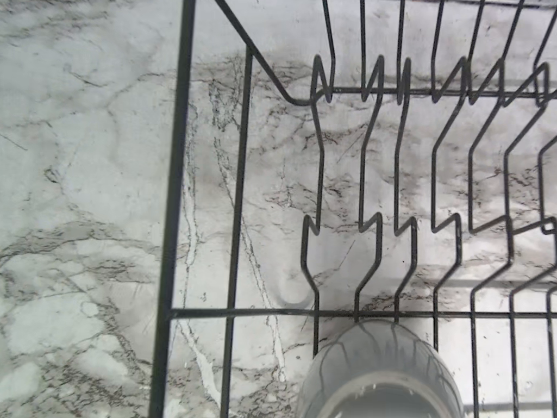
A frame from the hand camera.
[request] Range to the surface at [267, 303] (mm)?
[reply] It's 257 mm away.
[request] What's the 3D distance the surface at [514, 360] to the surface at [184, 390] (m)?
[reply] The distance is about 0.222 m.
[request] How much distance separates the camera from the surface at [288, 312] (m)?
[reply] Roughly 0.247 m from the viewpoint.
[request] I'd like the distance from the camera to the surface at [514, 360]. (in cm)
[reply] Estimated at 20.8 cm.
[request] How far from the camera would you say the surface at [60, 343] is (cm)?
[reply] Somewhere near 27.9 cm.
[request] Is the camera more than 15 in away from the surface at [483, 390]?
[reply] nope
